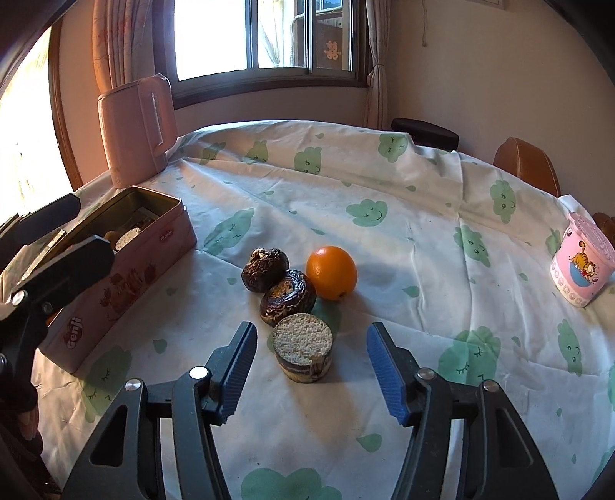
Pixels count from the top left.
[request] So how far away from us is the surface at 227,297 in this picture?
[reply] approx. 0.171 meters
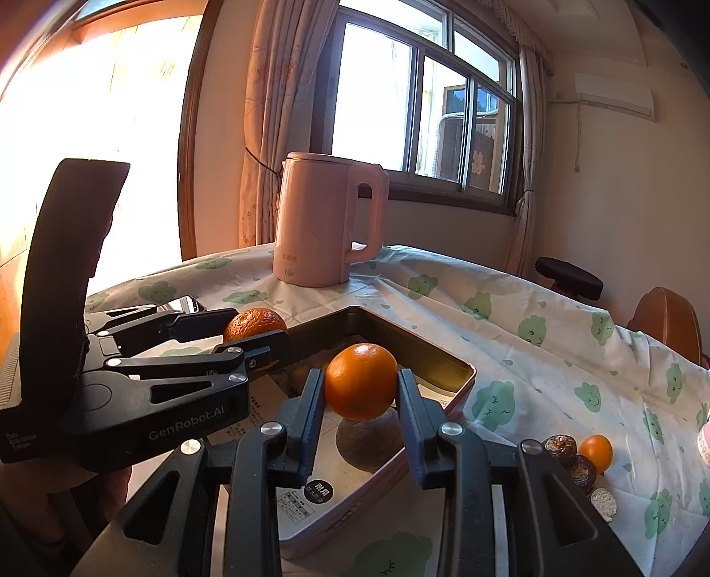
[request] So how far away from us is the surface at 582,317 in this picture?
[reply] approx. 0.303 meters
